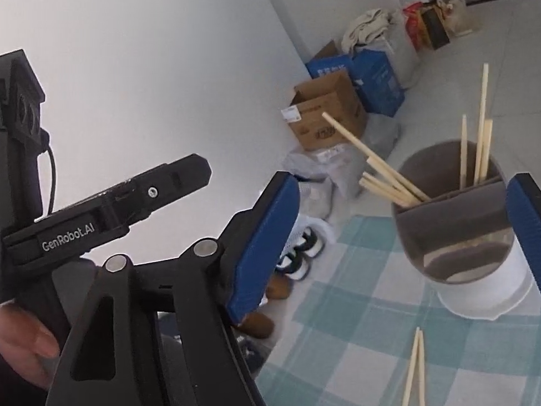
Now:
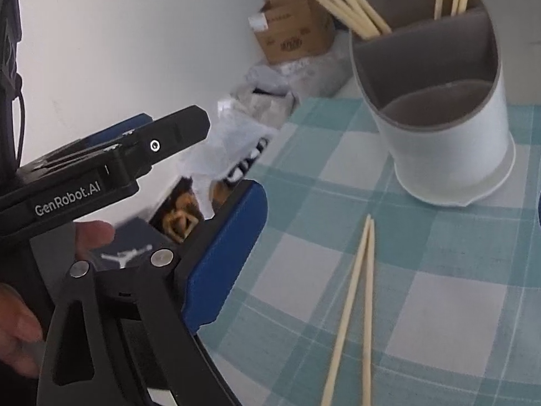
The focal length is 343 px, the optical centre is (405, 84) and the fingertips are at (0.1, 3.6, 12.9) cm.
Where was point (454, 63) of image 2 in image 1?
[481, 219]
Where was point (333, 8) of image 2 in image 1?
[374, 190]
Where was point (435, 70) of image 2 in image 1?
[465, 225]
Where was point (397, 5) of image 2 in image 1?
[428, 171]
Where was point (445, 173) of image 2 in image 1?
[477, 297]
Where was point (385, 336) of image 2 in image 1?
out of view
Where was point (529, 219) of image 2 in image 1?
out of view
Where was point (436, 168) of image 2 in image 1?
[469, 295]
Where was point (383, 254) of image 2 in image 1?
[431, 358]
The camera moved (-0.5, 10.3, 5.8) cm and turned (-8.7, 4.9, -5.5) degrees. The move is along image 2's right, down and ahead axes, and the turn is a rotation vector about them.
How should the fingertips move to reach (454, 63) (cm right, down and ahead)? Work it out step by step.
Match in image 1: (481, 219)
Lens distortion: too large to triangulate
Estimated depth ≈ 27.5 cm
Right of the camera = (x - centre x) × depth / focal length = (454 - 405) × 27.5 / 343 = 3.9 cm
Down from the camera = (y - centre y) × depth / focal length = (63 - 84) × 27.5 / 343 = -1.7 cm
Offset = (right, down, depth) - fingertips = (3.9, -1.7, 27.5) - (0.1, 3.6, 12.9) = (3.8, -5.3, 14.6) cm
Between the fingers? no
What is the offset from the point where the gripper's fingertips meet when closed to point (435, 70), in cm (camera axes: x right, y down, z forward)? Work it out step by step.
Match in image 1: (465, 225)
Lens distortion: too large to triangulate
Estimated depth ≈ 27.9 cm
Right of the camera = (x - centre x) × depth / focal length = (435 - 405) × 27.9 / 343 = 2.4 cm
Down from the camera = (y - centre y) × depth / focal length = (70 - 84) × 27.9 / 343 = -1.1 cm
Offset = (right, down, depth) - fingertips = (2.4, -1.1, 27.9) - (0.1, 3.6, 12.9) = (2.3, -4.7, 15.0) cm
Between the fingers? no
